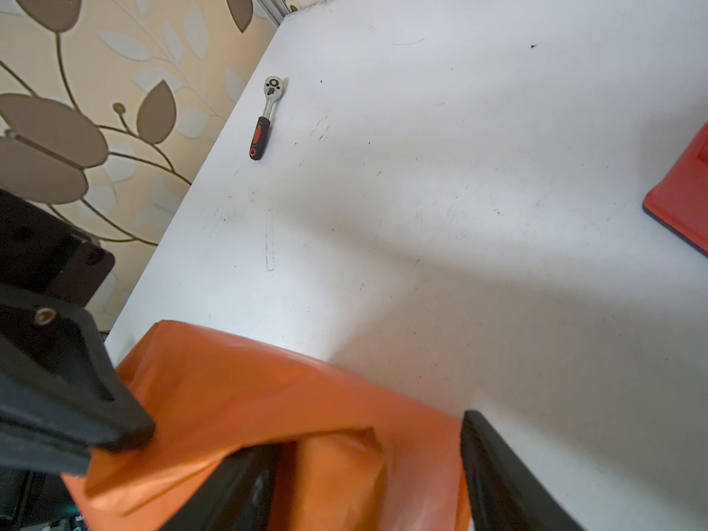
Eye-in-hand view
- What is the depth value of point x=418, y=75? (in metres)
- About 0.320 metres
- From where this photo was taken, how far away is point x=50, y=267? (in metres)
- About 0.133 metres
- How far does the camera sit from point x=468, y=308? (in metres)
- About 0.206 metres
